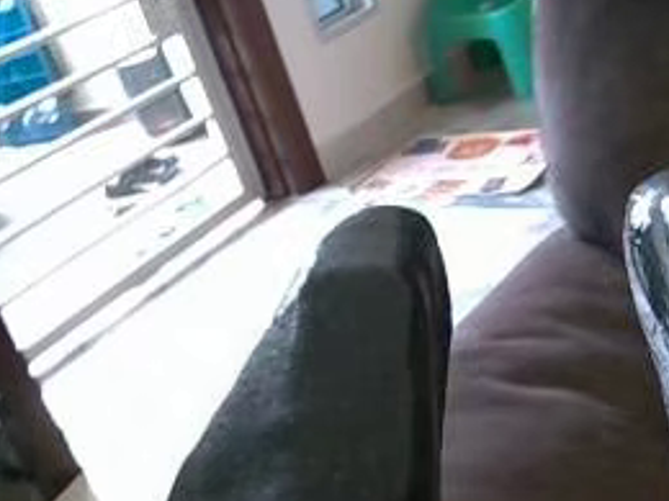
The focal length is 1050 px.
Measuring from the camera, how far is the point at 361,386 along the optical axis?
6.4 centimetres

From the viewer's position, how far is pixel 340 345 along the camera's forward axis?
0.220 feet

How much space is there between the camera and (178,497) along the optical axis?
64 millimetres

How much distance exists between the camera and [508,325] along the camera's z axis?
649mm

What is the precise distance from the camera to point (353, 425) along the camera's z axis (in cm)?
6.2

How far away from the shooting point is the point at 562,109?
69.8cm

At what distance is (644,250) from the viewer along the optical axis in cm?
9.4

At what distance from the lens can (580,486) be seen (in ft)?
1.663

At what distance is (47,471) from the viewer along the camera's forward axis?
112.3 cm
